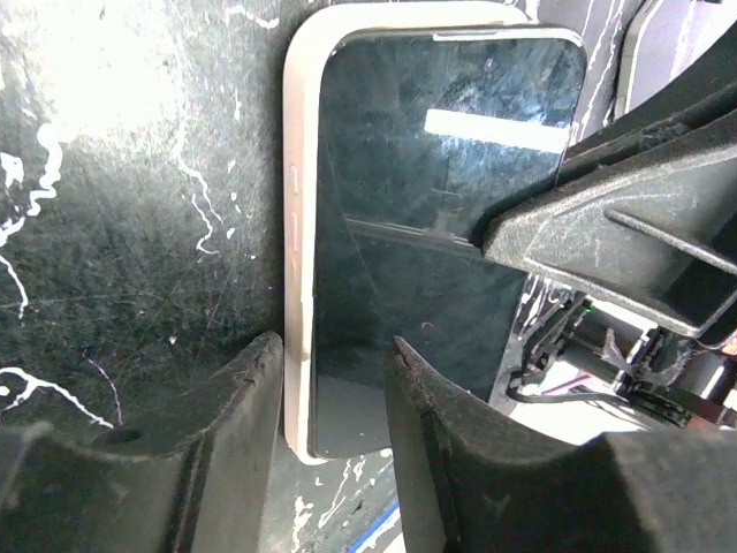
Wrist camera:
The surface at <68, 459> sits 38 millimeters from the camera.
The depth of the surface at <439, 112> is 119 millimeters.
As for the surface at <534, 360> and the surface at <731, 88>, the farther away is the surface at <534, 360>.
